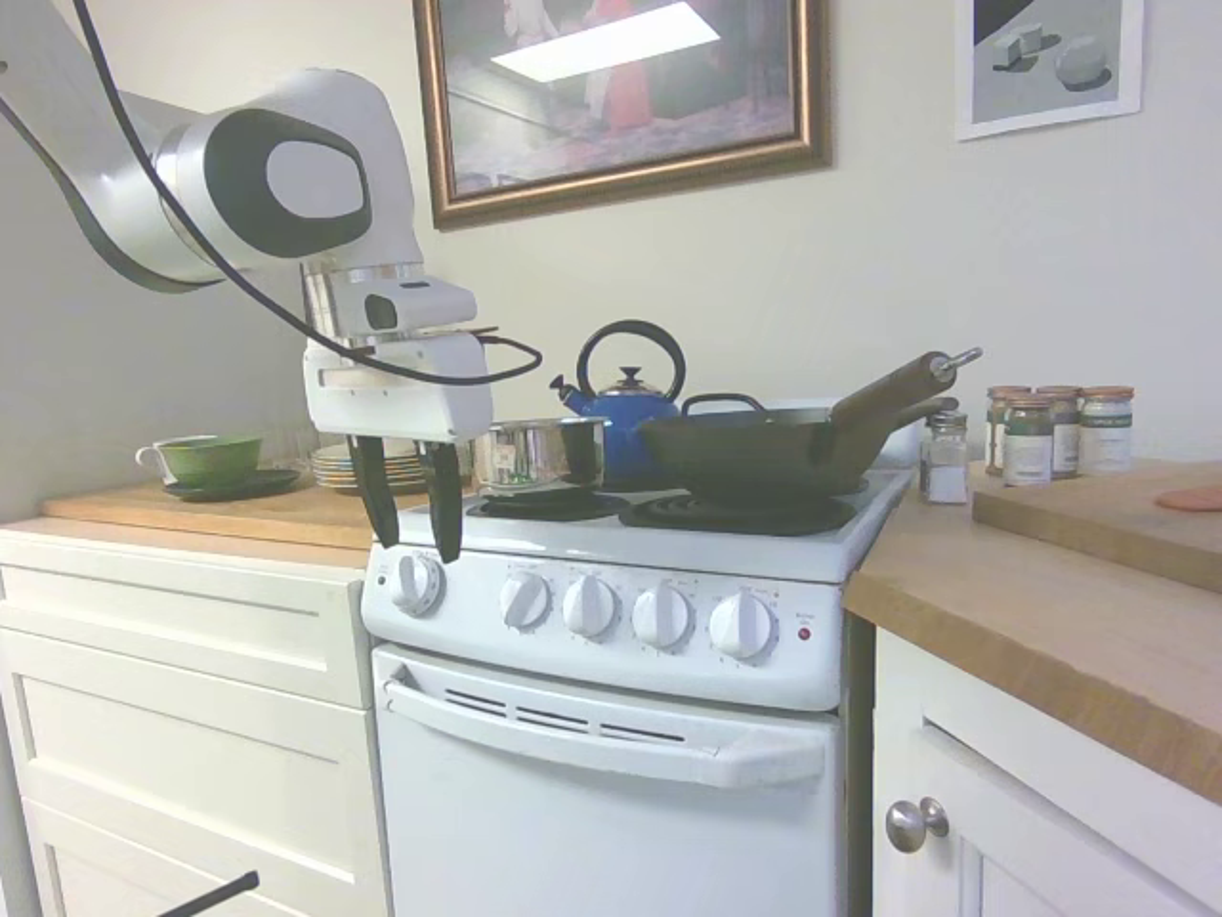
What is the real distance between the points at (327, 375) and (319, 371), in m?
0.011
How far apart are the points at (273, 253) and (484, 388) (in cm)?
15.5
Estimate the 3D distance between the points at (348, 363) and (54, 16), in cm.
26.3
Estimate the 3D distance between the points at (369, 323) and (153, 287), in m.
0.148
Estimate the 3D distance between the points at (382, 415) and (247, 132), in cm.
20.8
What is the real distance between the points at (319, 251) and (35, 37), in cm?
18.7
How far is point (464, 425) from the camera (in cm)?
51.9
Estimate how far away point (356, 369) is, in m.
0.582
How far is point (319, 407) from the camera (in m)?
0.626
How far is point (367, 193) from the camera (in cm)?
49.6
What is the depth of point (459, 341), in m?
0.522
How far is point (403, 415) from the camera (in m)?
0.551
